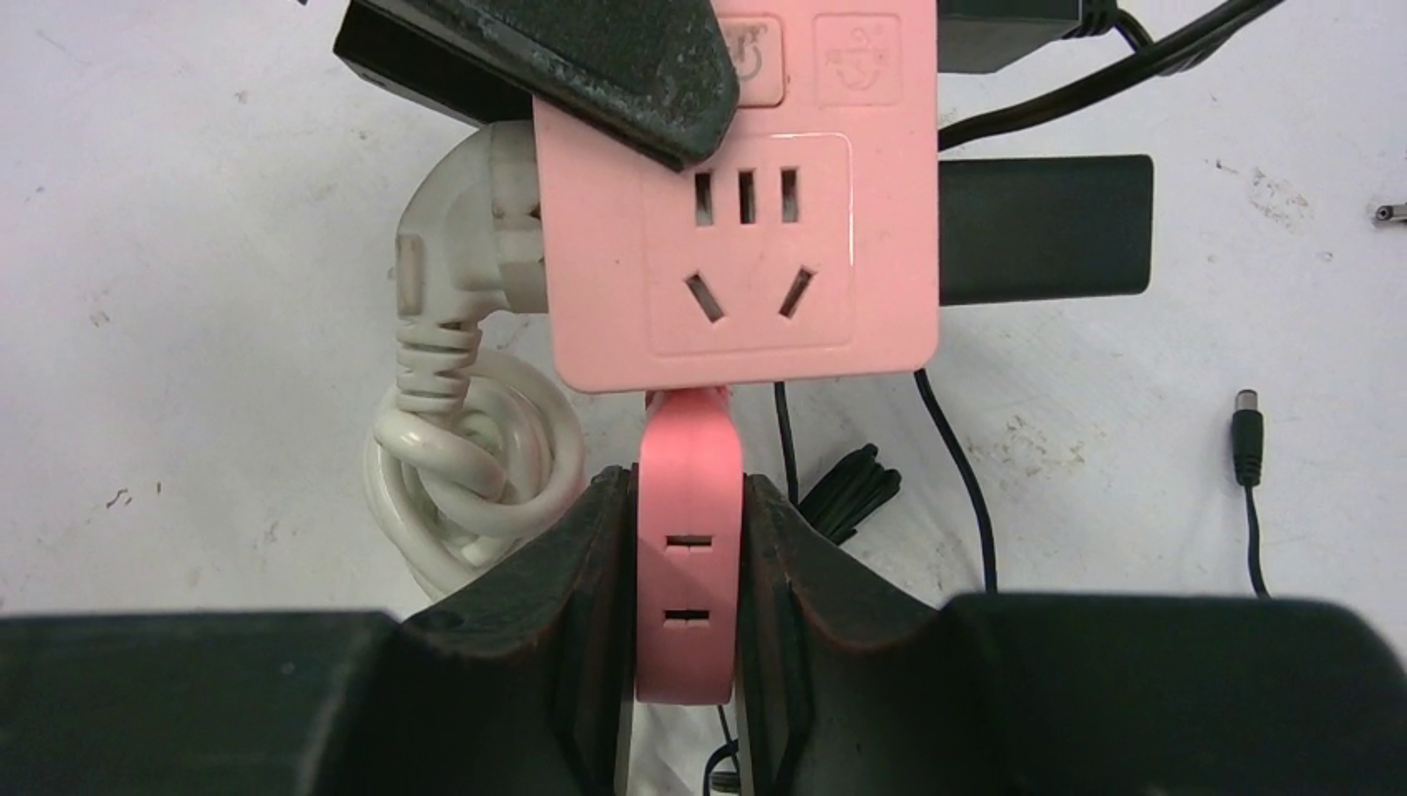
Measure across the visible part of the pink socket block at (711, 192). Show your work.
Physical span ≈ 5.8 cm
Opposite edges: (543, 203), (936, 179)
Apparent span = √((936 - 543)² + (203 - 179)²) = 394 px
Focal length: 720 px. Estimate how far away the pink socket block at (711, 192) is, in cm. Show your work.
Distance from the camera = focal length · physical span / apparent span = 720 · 5.8 / 394 = 10.6 cm
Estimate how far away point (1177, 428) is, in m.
0.24
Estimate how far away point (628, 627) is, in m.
0.12
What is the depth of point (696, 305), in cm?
10.8
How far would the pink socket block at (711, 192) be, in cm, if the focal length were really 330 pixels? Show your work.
Distance from the camera = focal length · physical span / apparent span = 330 · 5.8 / 394 = 4.9 cm
